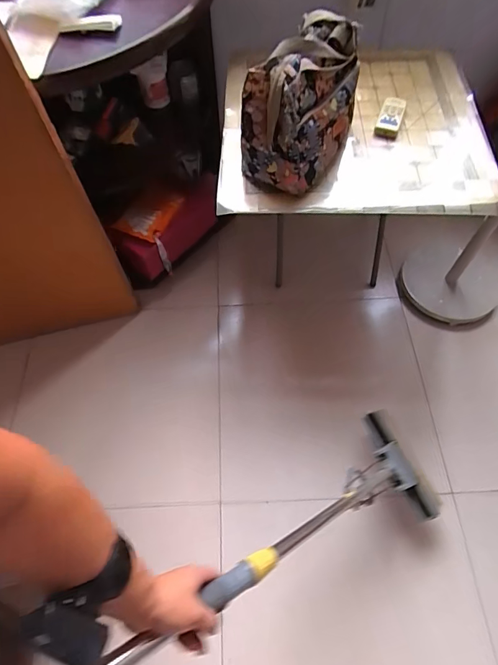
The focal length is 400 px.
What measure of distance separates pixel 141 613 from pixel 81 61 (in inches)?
34.58

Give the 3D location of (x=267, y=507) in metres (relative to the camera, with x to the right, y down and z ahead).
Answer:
(0.049, 0.451, 1.051)

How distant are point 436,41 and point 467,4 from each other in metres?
0.093

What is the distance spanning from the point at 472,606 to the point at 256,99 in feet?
3.910

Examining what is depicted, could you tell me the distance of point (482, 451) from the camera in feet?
3.728

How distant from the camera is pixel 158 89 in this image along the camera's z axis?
117.0 cm

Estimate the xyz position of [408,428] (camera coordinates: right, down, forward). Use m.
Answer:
(0.431, 0.258, 1.100)

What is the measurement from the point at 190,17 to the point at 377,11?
0.492m

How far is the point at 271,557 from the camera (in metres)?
0.567

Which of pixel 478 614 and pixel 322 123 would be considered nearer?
pixel 322 123

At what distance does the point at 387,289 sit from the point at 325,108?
0.748 metres

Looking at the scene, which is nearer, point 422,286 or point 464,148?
point 464,148

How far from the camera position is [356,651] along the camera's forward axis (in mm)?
976

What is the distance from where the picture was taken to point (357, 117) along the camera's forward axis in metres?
0.964

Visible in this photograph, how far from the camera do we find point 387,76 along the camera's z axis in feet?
3.394

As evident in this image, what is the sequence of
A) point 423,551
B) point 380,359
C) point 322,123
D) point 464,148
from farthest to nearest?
point 380,359 → point 423,551 → point 464,148 → point 322,123

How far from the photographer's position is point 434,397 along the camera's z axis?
1.263 metres

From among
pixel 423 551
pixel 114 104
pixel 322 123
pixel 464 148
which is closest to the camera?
pixel 322 123

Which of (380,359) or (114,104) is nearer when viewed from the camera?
(114,104)

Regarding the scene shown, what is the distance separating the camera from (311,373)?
1520 millimetres

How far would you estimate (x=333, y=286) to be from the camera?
1305 millimetres

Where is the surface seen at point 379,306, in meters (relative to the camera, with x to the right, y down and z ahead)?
(0.449, -0.091, 1.393)

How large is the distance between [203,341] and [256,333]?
0.644 feet
